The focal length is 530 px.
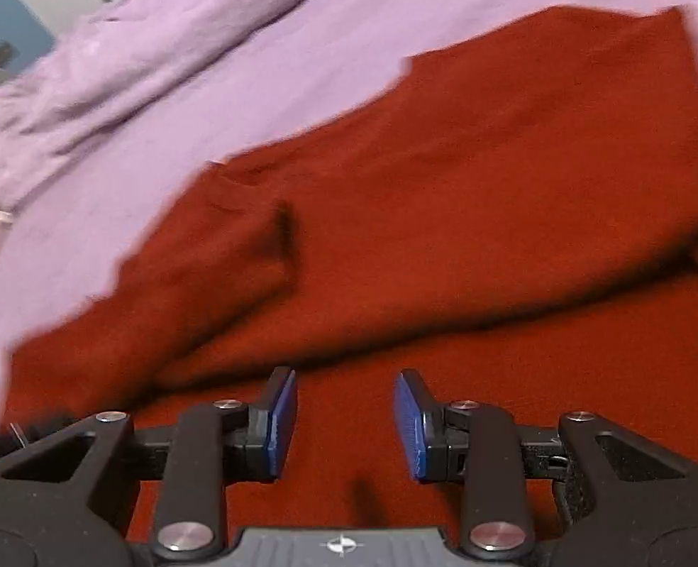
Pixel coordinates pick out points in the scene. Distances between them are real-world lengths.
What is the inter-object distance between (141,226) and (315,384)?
1.015 ft

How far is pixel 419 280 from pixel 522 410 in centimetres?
8.1

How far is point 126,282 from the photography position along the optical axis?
1.222 ft

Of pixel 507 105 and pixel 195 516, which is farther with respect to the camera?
pixel 507 105

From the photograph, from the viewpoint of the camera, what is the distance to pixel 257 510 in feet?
0.673

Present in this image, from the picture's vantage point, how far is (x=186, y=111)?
1.983ft

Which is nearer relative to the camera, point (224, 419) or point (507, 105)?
point (224, 419)

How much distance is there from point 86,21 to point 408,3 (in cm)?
101.1

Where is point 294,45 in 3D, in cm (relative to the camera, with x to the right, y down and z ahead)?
(-5.9, -25.8, 53.0)

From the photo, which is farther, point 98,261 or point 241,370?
point 98,261

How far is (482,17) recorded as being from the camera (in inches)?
13.57

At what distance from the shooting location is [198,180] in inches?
15.21

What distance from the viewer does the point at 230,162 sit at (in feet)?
1.254

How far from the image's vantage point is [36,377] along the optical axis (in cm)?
37.5

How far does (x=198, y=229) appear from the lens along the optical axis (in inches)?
14.50

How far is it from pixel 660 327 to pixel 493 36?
217 mm

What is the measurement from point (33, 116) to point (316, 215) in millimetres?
892

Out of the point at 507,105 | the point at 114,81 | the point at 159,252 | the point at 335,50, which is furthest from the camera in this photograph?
the point at 114,81

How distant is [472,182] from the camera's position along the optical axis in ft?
0.832

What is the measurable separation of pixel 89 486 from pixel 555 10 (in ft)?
1.025

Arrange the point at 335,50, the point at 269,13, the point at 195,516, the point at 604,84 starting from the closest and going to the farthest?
the point at 195,516, the point at 604,84, the point at 335,50, the point at 269,13

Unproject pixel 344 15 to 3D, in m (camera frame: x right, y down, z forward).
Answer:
(-0.004, -0.281, 0.505)

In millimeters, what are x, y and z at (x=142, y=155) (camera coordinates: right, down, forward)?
(-252, -155, 597)
